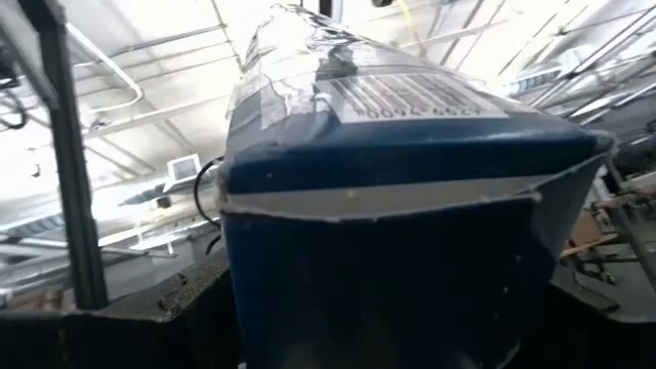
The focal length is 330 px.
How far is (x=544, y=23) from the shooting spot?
349.0cm

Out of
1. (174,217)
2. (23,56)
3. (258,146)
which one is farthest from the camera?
(174,217)

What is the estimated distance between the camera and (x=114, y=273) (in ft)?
14.786

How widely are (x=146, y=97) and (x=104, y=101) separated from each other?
0.339 m

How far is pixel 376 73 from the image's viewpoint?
0.280ft

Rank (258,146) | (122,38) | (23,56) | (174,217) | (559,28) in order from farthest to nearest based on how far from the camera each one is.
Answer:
(174,217)
(559,28)
(122,38)
(23,56)
(258,146)

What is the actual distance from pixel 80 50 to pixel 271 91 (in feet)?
9.918

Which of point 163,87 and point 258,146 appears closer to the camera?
point 258,146

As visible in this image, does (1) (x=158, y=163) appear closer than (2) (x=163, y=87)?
No

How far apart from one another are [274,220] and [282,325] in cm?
2.4

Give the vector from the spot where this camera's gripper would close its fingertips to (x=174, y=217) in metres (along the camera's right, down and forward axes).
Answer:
(-2.109, 0.399, 4.369)

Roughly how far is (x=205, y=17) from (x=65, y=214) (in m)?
2.296

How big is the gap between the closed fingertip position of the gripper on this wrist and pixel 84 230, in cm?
59.6

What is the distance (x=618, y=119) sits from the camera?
464.3cm

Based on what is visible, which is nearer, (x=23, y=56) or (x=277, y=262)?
(x=277, y=262)

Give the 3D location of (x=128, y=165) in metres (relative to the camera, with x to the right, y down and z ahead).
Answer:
(-2.369, -0.255, 3.879)

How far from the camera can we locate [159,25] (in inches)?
91.74

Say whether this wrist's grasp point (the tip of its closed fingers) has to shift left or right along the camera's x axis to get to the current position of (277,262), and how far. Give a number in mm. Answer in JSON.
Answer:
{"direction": "left", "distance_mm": 20}

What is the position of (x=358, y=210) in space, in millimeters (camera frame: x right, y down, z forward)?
(5, 4, 57)

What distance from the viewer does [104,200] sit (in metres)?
3.869

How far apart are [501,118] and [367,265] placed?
0.124 ft

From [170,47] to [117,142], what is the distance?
149.7 cm

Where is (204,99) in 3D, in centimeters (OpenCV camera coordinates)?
(-124.3, -86.9, 328.7)

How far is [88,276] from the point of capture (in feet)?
1.708

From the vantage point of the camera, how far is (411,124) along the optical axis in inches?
2.34

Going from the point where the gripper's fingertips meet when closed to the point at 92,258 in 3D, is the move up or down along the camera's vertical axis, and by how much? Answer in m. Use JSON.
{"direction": "down", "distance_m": 0.098}

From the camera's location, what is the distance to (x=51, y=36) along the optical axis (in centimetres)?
60.8
